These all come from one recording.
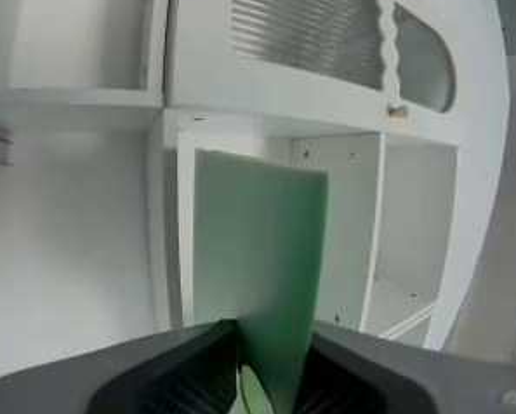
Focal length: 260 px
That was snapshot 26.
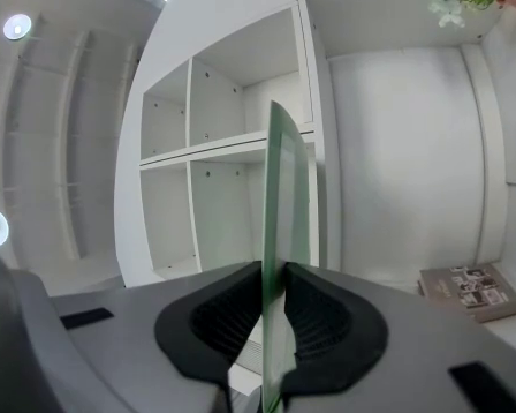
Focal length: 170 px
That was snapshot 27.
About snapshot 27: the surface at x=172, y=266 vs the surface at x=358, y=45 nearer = surface at x=358, y=45
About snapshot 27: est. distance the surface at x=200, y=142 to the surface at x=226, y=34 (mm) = 283
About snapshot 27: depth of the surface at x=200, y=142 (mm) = 435
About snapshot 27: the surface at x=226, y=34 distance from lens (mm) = 297
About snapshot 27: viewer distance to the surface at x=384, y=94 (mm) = 340
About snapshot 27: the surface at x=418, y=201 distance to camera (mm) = 350
